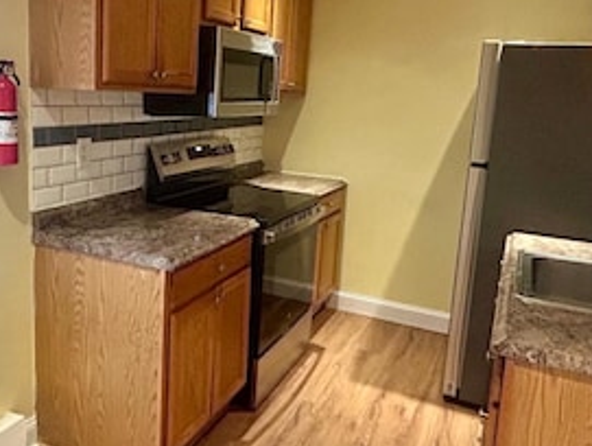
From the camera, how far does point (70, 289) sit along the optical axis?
2.11m

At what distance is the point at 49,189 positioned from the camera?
2.18 m

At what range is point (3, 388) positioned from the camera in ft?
6.90

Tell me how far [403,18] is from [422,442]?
7.93ft

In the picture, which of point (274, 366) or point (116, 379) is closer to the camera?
point (116, 379)

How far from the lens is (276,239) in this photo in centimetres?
276

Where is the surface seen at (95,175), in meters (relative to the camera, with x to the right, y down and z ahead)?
(-0.90, -0.21, 2.43)

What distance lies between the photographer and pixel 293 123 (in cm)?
401

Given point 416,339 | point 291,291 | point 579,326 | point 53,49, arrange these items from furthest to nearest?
point 416,339 > point 291,291 > point 53,49 > point 579,326

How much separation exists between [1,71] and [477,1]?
2759 mm

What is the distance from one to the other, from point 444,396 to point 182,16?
2.24 metres

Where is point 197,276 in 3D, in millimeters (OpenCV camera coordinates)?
(-382, 191, 2126)

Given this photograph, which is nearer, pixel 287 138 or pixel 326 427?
pixel 326 427

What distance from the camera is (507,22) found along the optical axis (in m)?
3.43

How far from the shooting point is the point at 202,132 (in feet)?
10.9

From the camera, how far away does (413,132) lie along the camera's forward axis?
3.72 metres

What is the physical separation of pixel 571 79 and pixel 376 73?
4.48ft

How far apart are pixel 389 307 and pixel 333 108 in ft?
4.55

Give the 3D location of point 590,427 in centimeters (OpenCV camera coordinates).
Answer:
(67, 47, 148)

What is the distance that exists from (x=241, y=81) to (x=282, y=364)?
57.9 inches

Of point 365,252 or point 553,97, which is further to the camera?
point 365,252

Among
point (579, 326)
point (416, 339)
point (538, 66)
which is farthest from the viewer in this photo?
point (416, 339)

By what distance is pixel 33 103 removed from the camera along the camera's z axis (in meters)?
2.04
